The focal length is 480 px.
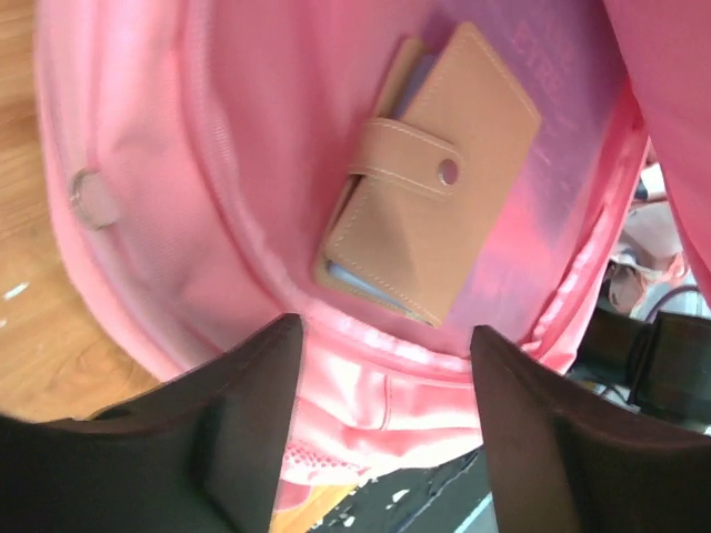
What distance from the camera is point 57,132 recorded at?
0.120 metres

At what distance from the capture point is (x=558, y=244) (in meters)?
0.267

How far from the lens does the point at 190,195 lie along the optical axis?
0.429 ft

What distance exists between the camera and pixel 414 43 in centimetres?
18.2

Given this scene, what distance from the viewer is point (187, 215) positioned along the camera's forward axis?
0.429 ft

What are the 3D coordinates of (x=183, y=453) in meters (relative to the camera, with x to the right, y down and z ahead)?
(-0.023, 0.025, 0.066)

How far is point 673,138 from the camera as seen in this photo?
0.693 ft

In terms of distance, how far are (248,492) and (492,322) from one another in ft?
0.581

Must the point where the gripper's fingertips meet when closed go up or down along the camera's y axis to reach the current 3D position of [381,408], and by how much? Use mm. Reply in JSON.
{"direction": "down", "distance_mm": 38}

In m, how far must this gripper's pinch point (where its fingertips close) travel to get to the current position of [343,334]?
0.036

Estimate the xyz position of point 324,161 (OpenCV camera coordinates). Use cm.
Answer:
(-1.1, -3.8, 17.4)

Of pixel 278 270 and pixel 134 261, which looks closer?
pixel 134 261

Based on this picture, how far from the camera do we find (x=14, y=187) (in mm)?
186

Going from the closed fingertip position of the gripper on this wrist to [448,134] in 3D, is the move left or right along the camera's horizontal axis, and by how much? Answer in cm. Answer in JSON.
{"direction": "right", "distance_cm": 2.7}

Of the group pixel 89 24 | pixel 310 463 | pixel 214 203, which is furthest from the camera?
pixel 310 463

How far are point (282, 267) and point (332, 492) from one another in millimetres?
206

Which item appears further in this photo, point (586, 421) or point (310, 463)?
point (310, 463)

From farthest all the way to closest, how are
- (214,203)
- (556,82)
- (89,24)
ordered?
(556,82) > (214,203) > (89,24)

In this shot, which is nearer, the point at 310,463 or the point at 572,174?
the point at 310,463

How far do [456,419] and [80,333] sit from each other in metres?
0.166

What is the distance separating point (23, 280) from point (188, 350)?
0.321 feet

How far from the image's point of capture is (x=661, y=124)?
216mm

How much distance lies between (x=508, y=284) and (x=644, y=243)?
0.845ft

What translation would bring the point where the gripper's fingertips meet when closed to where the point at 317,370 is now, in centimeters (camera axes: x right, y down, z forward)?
(-2.3, 1.8, 2.7)

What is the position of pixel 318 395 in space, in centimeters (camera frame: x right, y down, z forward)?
(-1.3, 4.8, 17.7)

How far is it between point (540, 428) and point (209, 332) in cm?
9.6

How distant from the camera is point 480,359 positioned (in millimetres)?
129
